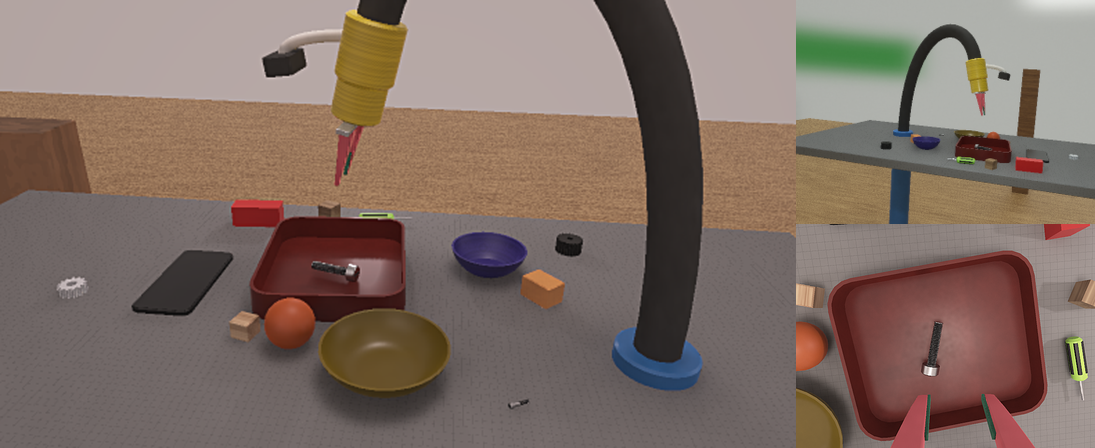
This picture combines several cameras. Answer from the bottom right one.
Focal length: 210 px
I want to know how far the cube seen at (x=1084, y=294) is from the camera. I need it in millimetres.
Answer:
253 mm
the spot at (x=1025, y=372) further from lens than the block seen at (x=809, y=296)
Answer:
yes
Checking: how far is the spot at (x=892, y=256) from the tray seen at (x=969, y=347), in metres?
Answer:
0.15 m
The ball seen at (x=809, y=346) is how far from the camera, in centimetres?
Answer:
23 cm
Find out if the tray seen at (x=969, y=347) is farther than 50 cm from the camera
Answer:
no
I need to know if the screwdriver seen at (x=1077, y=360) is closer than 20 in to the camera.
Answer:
yes
